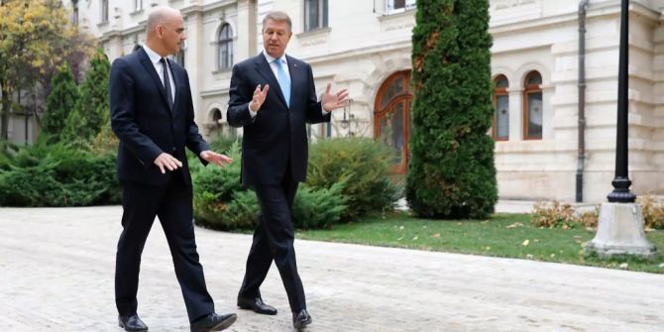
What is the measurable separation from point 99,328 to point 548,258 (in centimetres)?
530

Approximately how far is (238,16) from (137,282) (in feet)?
87.8

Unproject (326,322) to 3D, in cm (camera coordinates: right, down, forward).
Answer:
(-4, 110, 498)

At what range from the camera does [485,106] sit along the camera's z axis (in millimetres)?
13430

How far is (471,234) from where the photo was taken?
1065 cm

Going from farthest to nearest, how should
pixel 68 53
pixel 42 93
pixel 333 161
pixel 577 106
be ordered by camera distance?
1. pixel 42 93
2. pixel 68 53
3. pixel 577 106
4. pixel 333 161

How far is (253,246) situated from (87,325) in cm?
126

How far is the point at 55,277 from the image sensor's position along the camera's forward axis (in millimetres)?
6875

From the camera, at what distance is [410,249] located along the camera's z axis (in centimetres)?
913

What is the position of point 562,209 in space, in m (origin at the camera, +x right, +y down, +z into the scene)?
(4.05, 0.77, 12.51)

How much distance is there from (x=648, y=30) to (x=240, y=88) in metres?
16.4

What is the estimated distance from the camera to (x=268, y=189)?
15.9 ft

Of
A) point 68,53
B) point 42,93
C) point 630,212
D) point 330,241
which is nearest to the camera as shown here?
point 630,212

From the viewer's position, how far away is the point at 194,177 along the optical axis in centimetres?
1232

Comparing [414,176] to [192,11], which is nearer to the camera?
[414,176]

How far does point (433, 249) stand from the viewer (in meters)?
9.04

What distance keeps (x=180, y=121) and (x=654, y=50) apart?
1717cm

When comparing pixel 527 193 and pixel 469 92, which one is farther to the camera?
pixel 527 193

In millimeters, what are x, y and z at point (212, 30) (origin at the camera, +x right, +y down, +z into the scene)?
(-5377, -6114, 32031)

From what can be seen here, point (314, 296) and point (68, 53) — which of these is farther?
point (68, 53)

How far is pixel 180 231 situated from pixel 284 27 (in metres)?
1.58

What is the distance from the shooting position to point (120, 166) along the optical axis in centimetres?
455

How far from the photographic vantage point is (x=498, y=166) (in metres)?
19.6
